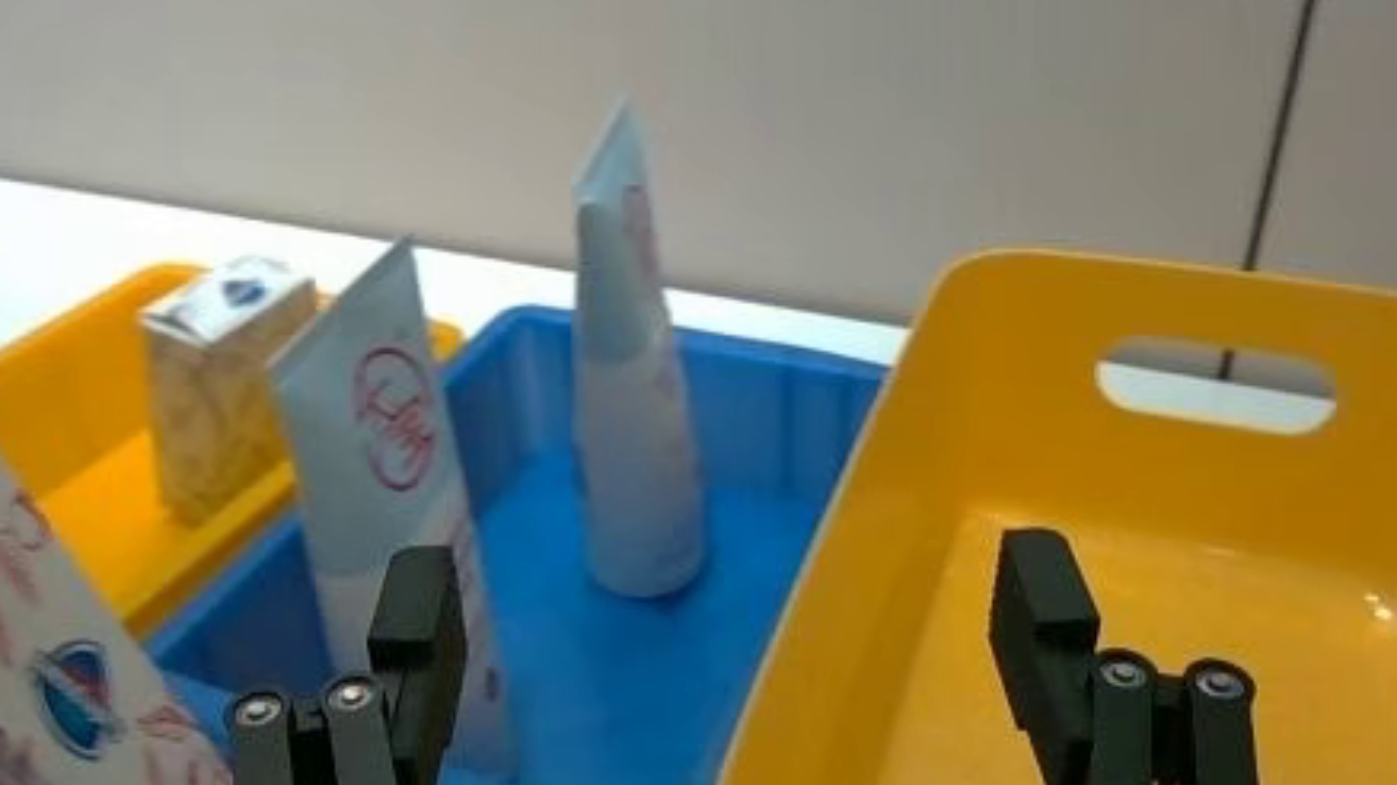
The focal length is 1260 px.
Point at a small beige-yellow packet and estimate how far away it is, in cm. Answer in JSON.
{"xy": [224, 384], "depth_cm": 44.1}
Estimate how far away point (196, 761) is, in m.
0.223
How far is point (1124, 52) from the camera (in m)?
0.489
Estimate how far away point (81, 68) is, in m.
0.734
